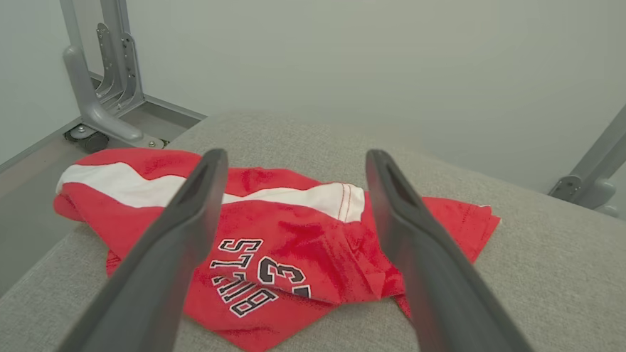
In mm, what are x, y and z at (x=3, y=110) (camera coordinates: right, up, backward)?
(-562, 116, -563)

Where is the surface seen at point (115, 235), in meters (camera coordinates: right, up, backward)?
(-0.133, -0.041, -0.226)

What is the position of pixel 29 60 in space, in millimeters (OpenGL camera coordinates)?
(-521, 210, -568)

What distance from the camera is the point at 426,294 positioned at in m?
0.07

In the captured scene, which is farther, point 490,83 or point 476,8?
point 490,83

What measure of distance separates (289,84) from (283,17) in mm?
140

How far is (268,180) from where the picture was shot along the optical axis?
28.8 centimetres

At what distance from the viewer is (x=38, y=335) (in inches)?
8.13

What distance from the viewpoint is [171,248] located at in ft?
0.25

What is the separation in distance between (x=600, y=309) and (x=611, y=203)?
49.8cm

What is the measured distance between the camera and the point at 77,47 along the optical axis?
0.63 metres

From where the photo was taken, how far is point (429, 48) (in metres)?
0.59

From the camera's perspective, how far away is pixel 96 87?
2.519 ft

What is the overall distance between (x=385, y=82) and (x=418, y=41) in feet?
0.31

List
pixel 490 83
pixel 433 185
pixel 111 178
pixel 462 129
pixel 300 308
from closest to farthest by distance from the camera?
pixel 300 308 → pixel 111 178 → pixel 433 185 → pixel 490 83 → pixel 462 129

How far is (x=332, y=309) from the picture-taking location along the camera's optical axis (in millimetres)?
232

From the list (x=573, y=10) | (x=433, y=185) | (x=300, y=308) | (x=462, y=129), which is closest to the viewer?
(x=300, y=308)

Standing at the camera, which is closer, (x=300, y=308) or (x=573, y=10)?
(x=300, y=308)

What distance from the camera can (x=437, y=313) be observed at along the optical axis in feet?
0.22

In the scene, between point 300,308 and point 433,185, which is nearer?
point 300,308

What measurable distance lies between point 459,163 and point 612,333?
18.01 inches

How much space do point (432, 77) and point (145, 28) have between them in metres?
0.65

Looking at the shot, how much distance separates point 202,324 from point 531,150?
637mm
